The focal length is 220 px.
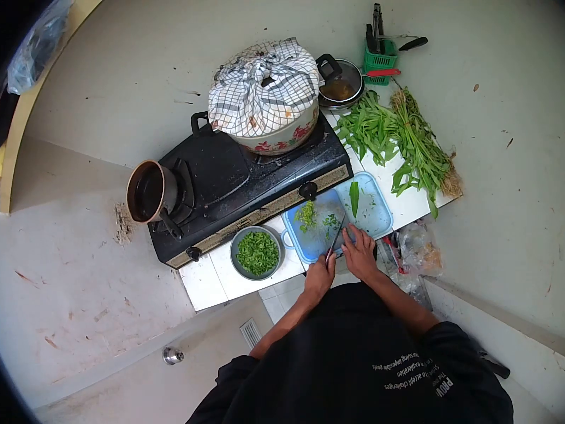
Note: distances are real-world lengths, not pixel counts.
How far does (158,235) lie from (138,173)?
22.9 cm

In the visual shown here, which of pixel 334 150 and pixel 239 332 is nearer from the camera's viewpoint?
pixel 334 150

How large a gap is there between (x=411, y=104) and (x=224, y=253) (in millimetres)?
857

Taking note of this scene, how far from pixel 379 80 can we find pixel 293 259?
0.721 meters

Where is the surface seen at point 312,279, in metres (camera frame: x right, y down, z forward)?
(0.077, 0.175, 0.545)

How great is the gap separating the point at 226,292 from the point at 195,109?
25.27 inches

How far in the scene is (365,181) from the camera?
2.085 feet

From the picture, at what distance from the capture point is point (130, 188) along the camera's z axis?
59.4 centimetres

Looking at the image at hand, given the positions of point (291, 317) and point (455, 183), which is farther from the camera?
point (455, 183)

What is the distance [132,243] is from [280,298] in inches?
47.31

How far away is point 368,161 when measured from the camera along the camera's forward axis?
0.654 m

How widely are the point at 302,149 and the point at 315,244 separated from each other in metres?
0.277

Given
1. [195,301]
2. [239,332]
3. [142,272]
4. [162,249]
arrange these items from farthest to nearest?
[239,332] → [195,301] → [162,249] → [142,272]

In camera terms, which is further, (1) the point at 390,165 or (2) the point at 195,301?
(2) the point at 195,301

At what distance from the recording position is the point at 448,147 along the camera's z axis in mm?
539

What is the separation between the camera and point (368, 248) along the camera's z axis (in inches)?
22.30

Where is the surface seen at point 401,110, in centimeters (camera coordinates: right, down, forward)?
(38.0, -34.0, 58.1)

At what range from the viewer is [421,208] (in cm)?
58.6

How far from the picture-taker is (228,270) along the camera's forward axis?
73.4 cm

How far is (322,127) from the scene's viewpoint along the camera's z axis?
569 mm

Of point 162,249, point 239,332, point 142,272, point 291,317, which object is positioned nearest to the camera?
point 291,317

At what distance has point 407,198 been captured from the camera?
60.4 cm

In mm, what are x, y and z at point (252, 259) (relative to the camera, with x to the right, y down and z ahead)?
(-94, 146, 655)
